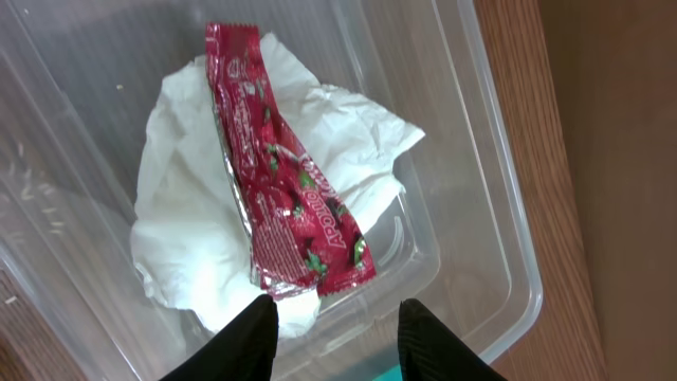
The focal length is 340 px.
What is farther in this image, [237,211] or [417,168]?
[417,168]

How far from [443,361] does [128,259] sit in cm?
20.4

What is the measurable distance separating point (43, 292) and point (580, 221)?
0.43 metres

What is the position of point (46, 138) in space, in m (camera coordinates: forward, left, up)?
(0.183, 0.158, 0.029)

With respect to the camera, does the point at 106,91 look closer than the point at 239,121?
No

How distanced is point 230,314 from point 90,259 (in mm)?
87

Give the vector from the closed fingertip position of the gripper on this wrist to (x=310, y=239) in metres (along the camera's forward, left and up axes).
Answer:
(0.083, 0.014, 0.009)

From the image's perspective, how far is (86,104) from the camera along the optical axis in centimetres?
18.6

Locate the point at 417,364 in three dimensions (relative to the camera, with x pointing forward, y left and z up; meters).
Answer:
(0.077, -0.018, -0.039)

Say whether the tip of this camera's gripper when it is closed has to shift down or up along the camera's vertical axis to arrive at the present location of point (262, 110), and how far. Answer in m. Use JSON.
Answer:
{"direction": "up", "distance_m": 0.070}

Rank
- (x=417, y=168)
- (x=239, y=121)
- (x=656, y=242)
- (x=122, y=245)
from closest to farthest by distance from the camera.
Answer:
(x=239, y=121)
(x=122, y=245)
(x=417, y=168)
(x=656, y=242)

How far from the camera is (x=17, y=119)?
7.01 inches

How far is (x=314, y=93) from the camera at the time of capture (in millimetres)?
188

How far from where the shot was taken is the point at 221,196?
0.584ft

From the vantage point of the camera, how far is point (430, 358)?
67 mm

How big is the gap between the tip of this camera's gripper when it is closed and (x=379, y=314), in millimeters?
187

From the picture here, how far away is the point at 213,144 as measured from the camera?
0.547ft

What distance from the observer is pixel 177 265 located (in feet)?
0.59

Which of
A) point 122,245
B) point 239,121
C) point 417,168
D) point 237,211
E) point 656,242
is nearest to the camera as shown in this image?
point 239,121

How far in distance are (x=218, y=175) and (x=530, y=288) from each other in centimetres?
17.0

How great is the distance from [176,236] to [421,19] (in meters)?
0.19

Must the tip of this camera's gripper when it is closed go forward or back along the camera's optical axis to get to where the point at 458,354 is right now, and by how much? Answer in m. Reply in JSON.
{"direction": "back", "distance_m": 0.032}

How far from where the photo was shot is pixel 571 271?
1.134 ft

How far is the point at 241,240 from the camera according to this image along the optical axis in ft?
0.62

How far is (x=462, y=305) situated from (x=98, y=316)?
0.886 feet

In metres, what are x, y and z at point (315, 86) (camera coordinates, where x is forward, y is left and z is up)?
(0.192, 0.013, 0.059)

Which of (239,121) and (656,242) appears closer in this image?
(239,121)
